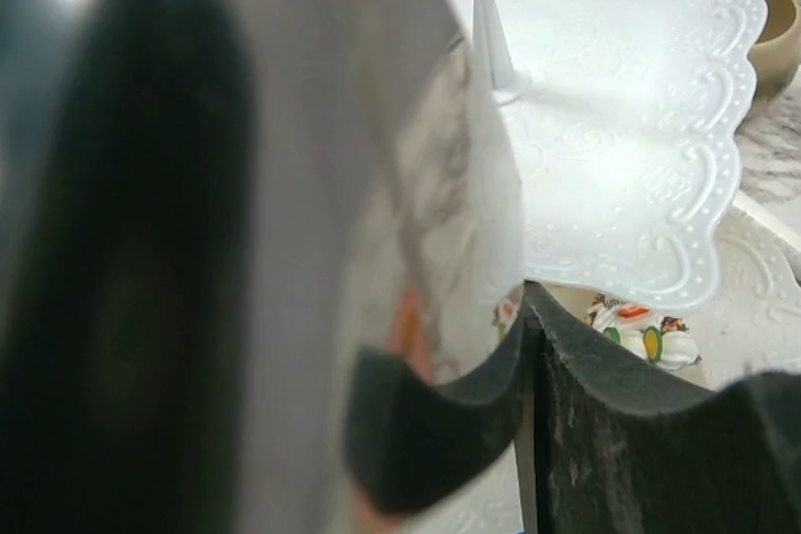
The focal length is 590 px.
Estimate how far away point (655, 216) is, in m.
0.14
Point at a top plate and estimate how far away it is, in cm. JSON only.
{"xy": [634, 32], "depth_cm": 18.8}
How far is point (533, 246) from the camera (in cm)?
14.5
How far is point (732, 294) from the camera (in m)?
0.25
